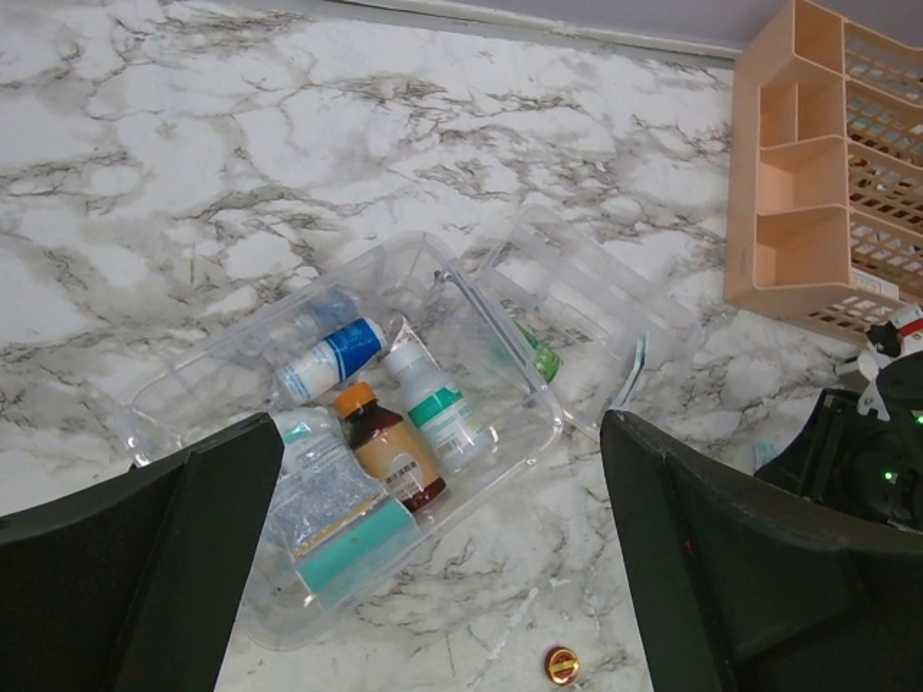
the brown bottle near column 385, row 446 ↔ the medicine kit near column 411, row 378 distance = 5cm.
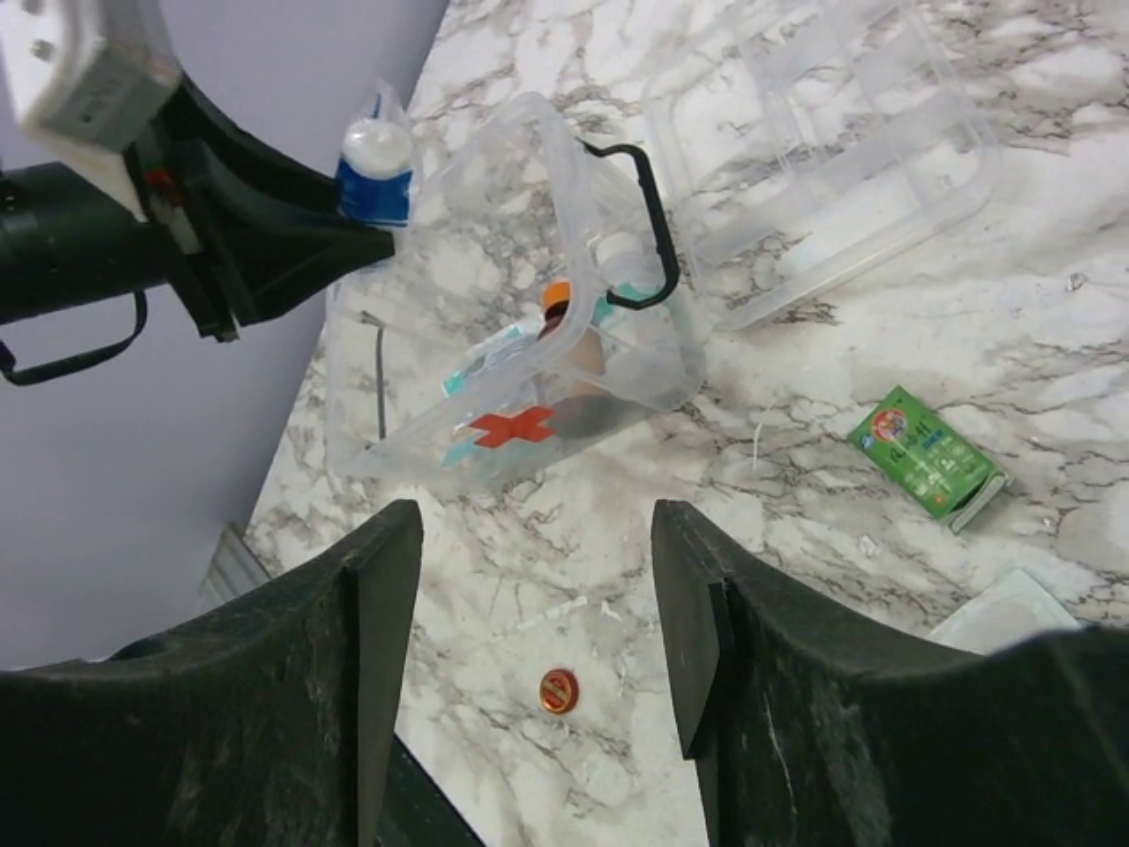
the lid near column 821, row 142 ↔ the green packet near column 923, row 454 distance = 20cm.
